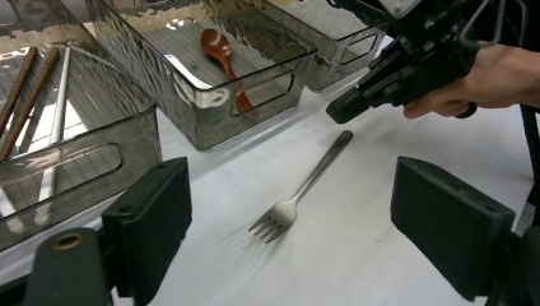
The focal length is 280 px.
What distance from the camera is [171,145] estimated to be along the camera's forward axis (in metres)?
0.28

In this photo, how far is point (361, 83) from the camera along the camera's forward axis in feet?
0.95

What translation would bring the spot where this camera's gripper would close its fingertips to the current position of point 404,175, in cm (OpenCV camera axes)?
(3.5, 0.0, -2.3)

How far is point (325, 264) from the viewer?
22.5cm

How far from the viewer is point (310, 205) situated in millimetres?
259

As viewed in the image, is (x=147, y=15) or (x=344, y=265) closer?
(x=344, y=265)

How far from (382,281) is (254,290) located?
0.11 metres

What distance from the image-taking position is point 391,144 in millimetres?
336

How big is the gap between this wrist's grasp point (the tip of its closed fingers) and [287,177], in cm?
16.3

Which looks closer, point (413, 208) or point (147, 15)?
point (413, 208)

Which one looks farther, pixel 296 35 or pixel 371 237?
pixel 296 35

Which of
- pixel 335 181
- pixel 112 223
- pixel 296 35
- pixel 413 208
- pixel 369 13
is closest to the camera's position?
pixel 112 223

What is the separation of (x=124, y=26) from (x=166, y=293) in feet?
0.83

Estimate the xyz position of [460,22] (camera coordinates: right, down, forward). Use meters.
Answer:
(0.150, -0.103, 0.216)

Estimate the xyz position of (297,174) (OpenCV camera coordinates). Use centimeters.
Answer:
(2.8, 2.1, 28.1)

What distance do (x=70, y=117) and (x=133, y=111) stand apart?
0.253 feet

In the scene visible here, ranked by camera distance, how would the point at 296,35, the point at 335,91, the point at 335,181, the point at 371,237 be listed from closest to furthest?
the point at 371,237 < the point at 335,181 < the point at 296,35 < the point at 335,91

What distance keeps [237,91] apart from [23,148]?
0.20 m

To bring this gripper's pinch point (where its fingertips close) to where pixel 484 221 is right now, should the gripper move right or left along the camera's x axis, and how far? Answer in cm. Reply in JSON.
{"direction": "right", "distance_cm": 4.0}

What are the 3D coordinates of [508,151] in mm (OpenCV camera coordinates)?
(323, -3, 370)

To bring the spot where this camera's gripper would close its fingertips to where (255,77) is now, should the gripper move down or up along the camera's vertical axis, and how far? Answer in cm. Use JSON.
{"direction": "up", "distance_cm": 7.7}

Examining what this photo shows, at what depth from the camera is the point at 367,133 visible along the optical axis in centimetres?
34.1

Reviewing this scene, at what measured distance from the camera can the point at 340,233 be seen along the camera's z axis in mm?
245

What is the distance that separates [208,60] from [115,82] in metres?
0.15

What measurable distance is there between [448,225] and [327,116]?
284 mm

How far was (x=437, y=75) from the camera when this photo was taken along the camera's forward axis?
0.23 metres

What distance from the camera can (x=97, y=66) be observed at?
283 millimetres
